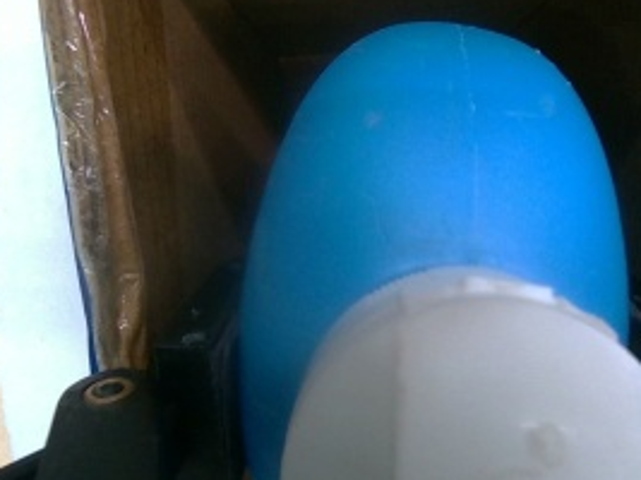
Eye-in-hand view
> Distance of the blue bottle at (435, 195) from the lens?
Looks like 5.9 centimeters.
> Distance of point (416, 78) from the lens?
Looks like 6.4 centimeters.
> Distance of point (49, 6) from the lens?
Looks like 6.7 centimeters.
